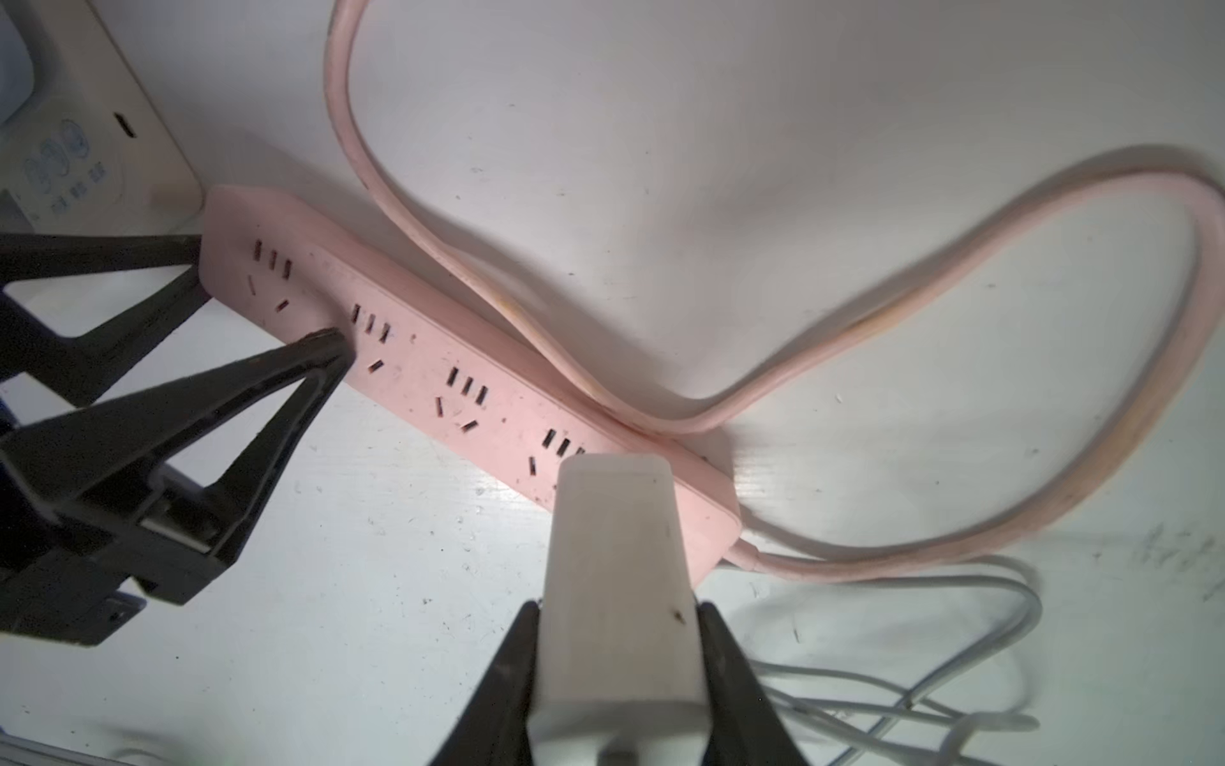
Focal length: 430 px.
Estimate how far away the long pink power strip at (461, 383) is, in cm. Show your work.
Physical size ≈ 4.7 cm
Endpoints: (429, 434), (497, 329)
Apparent size = √((497 − 429)² + (434 − 329)²) = 125 px
Depth = focal length × physical size ÷ apparent size = 430 × 4.7 ÷ 125 = 16.2 cm
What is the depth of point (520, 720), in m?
0.072
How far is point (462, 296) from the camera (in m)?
0.179
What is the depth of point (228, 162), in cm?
17.9
